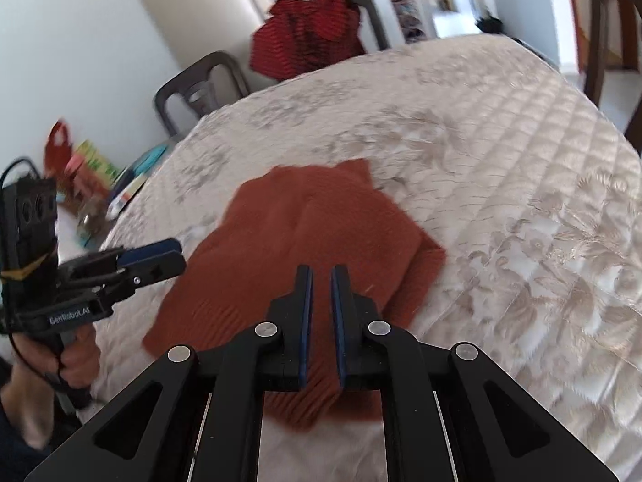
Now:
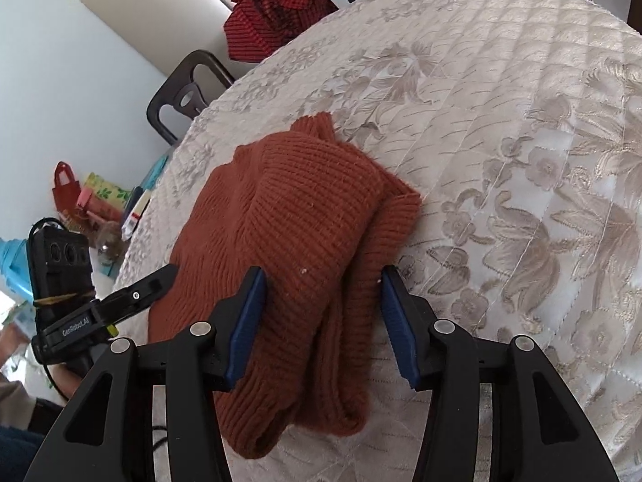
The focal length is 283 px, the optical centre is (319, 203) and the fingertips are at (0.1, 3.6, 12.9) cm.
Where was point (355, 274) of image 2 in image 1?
[397, 303]
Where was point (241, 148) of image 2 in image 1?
[279, 168]
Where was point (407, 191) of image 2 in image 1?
[433, 244]
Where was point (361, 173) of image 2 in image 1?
[407, 225]
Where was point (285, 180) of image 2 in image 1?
[337, 215]
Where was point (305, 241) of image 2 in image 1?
[359, 270]
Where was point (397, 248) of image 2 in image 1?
[424, 286]
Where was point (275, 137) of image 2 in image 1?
[321, 171]
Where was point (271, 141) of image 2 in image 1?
[318, 174]
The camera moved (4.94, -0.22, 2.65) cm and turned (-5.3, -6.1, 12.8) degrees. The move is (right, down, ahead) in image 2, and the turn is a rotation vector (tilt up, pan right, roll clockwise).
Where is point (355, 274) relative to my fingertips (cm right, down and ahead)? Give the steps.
In image 1: (397, 303)
Lens distortion: too large to triangulate
Depth ≈ 11.4 cm
Right of the camera = (x − centre x) × depth ÷ focal length = (355 − 319) × 11.4 ÷ 283 = 1.5 cm
Down from the camera = (y − centre y) × depth ÷ focal length = (274 − 203) × 11.4 ÷ 283 = 2.9 cm
From the fingertips = (right, down, depth) − fingertips = (1.5, 2.9, 11.4) − (0.1, 3.6, 12.9) = (1.4, -0.7, -1.5) cm
Between the fingers? maybe
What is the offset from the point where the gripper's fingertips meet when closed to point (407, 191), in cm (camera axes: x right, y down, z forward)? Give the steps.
In image 1: (433, 244)
Lens distortion: too large to triangulate
Depth ≈ 13.5 cm
Right of the camera ≈ 4.4 cm
Down from the camera ≈ -0.6 cm
From the fingertips = (right, down, depth) − fingertips = (4.4, -0.6, 13.5) − (0.1, 3.6, 12.9) = (4.3, -4.2, 0.6) cm
Between the fingers? no
